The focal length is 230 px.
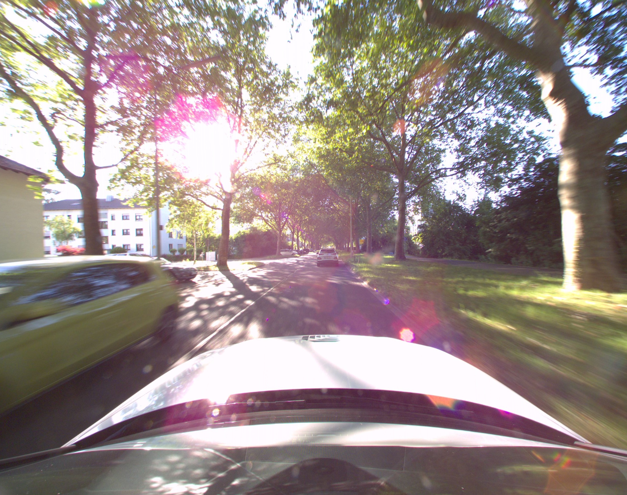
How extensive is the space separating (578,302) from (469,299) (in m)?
1.81

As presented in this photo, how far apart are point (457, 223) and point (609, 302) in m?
20.6

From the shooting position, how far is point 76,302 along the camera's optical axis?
2.55m

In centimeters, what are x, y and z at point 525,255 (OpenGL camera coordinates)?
(1203, -55, -1357)

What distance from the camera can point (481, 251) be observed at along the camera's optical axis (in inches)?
905

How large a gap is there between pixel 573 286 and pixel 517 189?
33.8 feet

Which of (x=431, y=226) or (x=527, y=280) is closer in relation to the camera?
(x=527, y=280)

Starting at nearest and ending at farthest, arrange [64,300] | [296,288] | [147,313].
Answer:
[64,300]
[147,313]
[296,288]

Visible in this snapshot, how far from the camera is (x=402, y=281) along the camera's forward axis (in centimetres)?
881

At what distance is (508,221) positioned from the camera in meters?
14.5

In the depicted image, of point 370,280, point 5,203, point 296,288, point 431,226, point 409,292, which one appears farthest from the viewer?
point 431,226

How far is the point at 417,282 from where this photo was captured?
8487 millimetres

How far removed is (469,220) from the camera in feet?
79.6

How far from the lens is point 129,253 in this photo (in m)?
3.87

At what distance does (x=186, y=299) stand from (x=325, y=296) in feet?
12.9

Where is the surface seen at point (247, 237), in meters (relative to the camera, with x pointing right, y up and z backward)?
(-13.08, 1.64, -43.31)

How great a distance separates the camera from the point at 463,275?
9.34 metres

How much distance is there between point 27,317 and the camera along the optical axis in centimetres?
219

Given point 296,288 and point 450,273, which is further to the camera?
point 450,273

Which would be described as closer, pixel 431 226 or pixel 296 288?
pixel 296 288

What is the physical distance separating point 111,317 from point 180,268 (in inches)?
70.3

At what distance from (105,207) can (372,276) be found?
53907 millimetres

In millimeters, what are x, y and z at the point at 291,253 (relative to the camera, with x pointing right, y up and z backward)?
(-5336, -1455, -48078)
